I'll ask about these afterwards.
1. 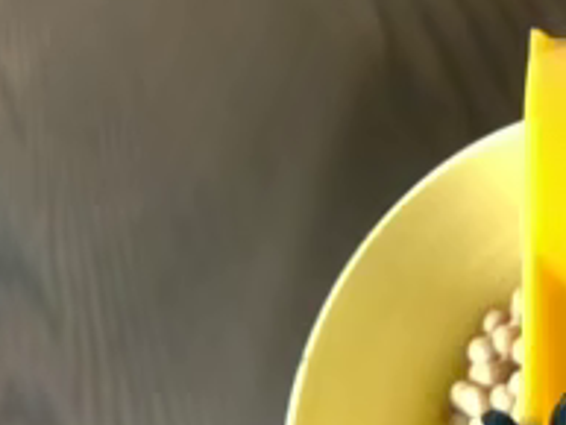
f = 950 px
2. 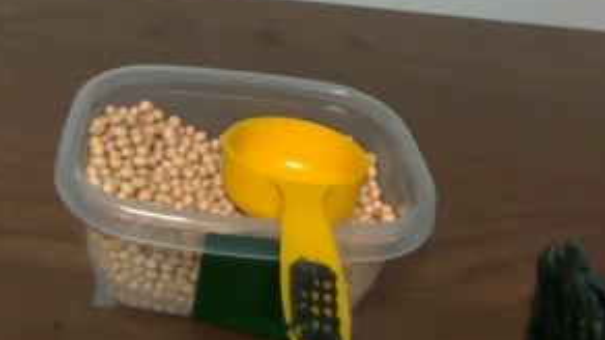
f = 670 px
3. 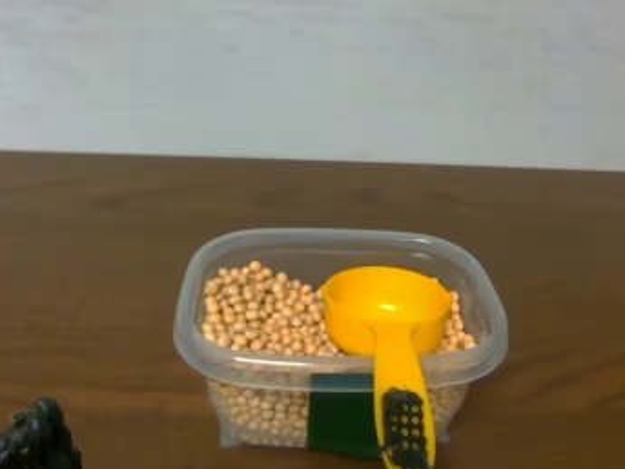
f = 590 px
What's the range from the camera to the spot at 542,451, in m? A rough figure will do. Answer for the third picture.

0.30

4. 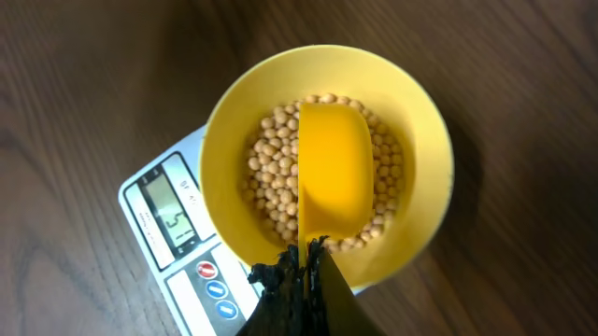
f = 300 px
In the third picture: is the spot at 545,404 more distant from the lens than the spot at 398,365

yes

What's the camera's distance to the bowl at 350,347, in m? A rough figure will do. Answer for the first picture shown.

0.21

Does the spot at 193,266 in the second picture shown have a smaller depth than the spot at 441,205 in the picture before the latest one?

yes

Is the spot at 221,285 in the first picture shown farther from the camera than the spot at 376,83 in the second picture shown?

no

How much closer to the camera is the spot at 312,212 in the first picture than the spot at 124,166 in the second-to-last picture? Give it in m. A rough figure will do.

0.24

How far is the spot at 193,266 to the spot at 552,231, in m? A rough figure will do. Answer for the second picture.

0.22

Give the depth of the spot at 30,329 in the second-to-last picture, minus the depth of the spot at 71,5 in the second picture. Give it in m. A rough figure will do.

-0.15

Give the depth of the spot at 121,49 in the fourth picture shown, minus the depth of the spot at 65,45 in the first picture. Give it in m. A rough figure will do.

-0.29

